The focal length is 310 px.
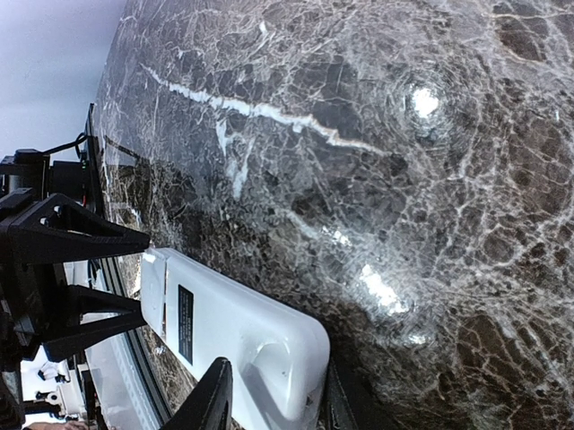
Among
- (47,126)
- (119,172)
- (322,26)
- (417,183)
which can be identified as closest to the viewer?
(417,183)

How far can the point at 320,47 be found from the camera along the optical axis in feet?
0.33

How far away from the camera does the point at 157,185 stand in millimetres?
208

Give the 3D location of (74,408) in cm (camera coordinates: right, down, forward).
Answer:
(-63.0, 59.5, 67.6)

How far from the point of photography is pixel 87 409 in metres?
0.66

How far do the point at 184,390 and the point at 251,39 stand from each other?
0.22 metres

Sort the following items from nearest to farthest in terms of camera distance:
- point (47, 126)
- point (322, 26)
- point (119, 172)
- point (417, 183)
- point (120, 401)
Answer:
1. point (417, 183)
2. point (322, 26)
3. point (119, 172)
4. point (120, 401)
5. point (47, 126)

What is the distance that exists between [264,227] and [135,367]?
0.25 meters

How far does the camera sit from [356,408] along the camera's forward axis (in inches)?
2.47

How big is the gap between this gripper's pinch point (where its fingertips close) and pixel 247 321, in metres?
0.02

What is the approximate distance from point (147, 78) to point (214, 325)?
0.760 feet

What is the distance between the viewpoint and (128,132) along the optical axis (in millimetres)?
275

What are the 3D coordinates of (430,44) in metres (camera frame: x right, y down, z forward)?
(0.044, -0.049, 0.071)

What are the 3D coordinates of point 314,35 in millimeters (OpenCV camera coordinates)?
(14, -69, 103)

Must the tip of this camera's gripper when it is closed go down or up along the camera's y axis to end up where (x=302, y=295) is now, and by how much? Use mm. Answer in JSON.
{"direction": "up", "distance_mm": 23}

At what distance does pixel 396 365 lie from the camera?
0.08m

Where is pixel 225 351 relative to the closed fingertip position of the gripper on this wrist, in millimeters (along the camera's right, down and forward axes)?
(-20, -1, 13)

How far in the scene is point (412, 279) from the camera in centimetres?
7.8

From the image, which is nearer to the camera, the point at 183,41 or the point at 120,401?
the point at 183,41

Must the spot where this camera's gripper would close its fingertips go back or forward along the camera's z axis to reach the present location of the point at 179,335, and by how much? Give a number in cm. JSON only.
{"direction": "forward", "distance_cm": 4.5}

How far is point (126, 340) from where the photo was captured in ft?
0.93

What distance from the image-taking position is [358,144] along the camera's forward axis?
9.1cm

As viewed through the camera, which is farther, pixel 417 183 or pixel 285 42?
pixel 285 42

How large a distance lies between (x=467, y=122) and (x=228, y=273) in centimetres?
11.6

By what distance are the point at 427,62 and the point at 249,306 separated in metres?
0.09

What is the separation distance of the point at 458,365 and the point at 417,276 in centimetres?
2.8

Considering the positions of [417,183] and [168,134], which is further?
[168,134]
